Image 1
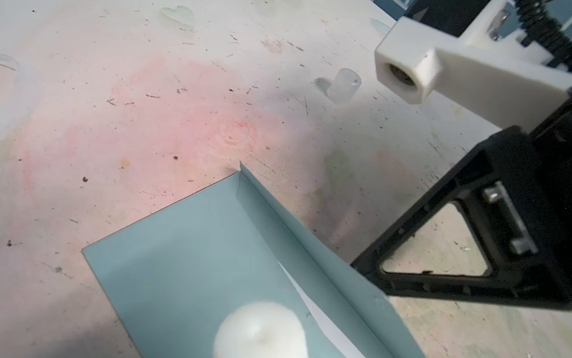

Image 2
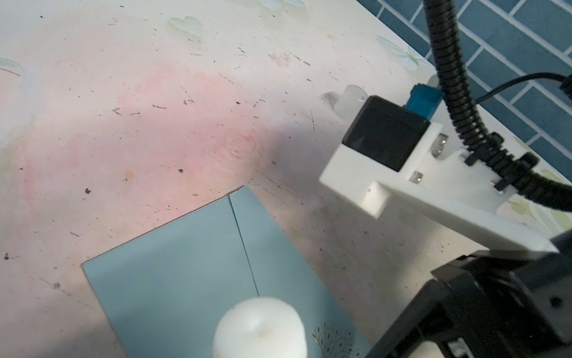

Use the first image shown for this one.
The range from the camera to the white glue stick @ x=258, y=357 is 6 cm.
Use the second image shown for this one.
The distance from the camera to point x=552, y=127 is 53 cm.
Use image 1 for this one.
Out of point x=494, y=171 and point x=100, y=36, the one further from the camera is point x=100, y=36.
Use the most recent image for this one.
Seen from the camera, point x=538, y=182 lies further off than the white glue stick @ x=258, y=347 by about 7 cm.
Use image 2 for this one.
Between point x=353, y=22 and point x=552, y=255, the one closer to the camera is point x=552, y=255.
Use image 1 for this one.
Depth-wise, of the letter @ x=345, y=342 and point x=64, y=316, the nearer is point x=64, y=316.
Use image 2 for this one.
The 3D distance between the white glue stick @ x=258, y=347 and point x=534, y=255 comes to 10 cm.
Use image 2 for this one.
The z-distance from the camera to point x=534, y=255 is 11 cm.
